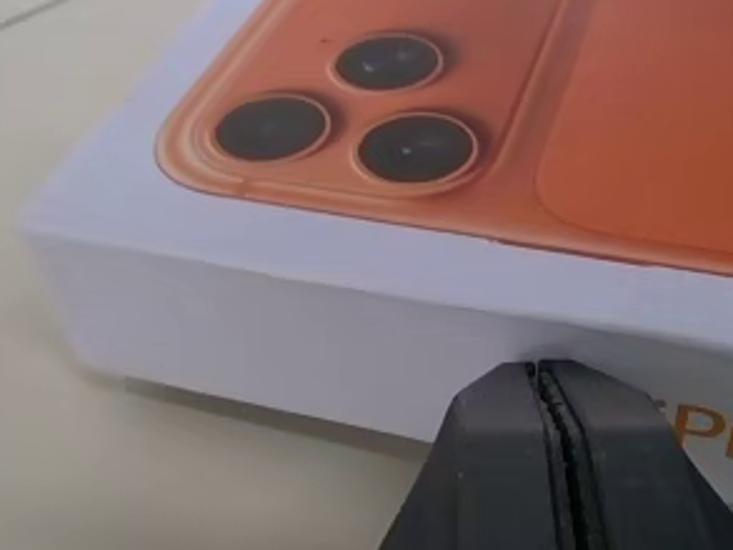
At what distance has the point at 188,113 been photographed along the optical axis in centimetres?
13.0

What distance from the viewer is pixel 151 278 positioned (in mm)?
115

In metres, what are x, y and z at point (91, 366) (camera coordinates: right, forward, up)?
(-0.037, 0.136, -0.012)

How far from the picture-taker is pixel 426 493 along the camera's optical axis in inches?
2.94

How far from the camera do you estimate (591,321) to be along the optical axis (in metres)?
0.095

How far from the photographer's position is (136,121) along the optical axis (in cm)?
13.1

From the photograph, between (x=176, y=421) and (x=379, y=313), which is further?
(x=176, y=421)

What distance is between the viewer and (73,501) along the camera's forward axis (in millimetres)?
123

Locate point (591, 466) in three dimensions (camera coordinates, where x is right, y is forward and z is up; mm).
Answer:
(17, 73, -15)

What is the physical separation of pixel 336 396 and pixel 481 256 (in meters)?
0.027

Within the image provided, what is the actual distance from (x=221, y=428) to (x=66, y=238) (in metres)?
0.034

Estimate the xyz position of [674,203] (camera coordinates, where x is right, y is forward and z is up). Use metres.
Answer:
(0.034, 0.106, 0.008)

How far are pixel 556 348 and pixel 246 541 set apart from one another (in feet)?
0.148

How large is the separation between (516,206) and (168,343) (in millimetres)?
46

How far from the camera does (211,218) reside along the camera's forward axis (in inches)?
4.47

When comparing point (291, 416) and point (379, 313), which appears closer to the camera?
point (379, 313)

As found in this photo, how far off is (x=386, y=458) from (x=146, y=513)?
0.031m

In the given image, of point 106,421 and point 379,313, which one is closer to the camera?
point 379,313

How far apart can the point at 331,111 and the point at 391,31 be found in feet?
0.069

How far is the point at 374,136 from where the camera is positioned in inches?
4.80

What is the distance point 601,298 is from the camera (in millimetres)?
97
